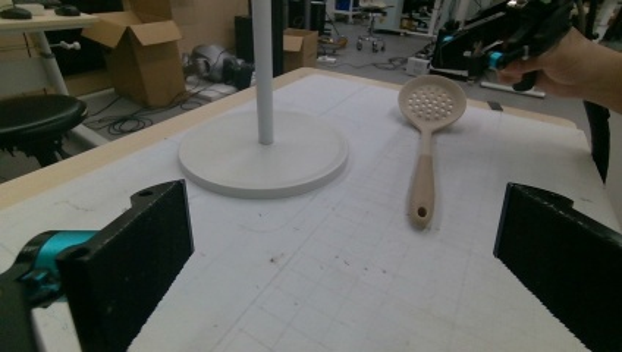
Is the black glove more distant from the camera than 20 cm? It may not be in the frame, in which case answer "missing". missing
Give the pixel coordinates of a wooden-toned handle. It may not be in the frame, in which case answer "missing". [423, 157]
What's the z-distance of the surface at [200, 68] from the camera? Measure in centimeters. 263.0 cm
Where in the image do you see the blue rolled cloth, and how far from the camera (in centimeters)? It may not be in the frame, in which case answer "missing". missing
